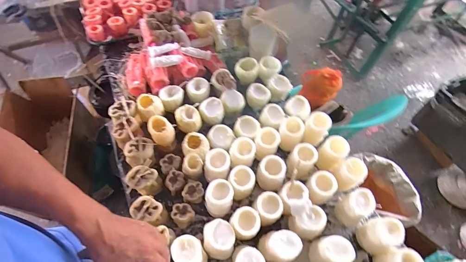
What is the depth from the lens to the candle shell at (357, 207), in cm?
63.0
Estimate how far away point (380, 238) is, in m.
0.56
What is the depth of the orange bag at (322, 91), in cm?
106.5
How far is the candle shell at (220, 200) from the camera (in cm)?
62.6
